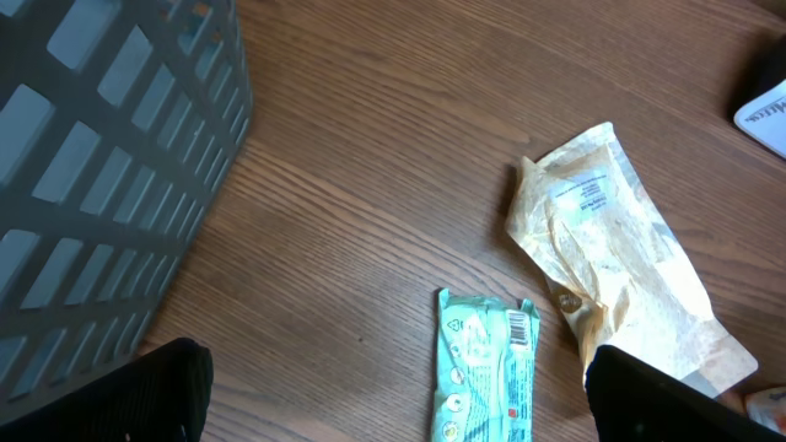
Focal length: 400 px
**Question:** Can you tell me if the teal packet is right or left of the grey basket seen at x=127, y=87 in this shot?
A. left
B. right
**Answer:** B

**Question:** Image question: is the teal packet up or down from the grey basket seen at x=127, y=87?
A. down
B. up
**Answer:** A

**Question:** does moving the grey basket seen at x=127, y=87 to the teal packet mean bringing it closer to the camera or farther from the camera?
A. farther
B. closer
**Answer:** A

